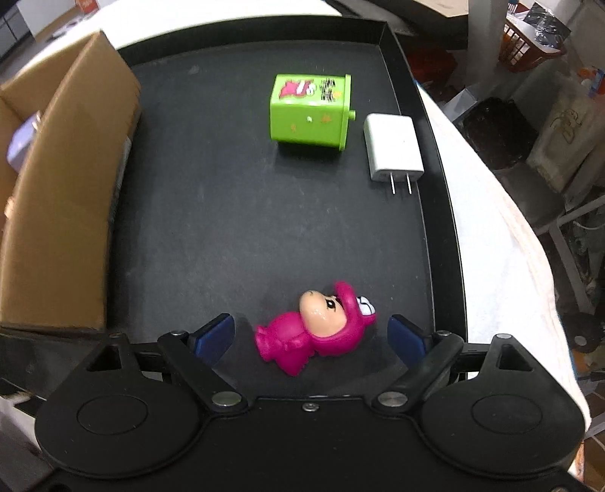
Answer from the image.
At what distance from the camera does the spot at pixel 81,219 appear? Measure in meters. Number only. 0.112
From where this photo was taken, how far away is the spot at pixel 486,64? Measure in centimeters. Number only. 29.0
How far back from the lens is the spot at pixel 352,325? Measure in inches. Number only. 5.2
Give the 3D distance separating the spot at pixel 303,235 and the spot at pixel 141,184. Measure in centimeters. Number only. 12.3
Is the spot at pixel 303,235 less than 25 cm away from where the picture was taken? yes
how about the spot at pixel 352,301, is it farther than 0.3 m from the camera no
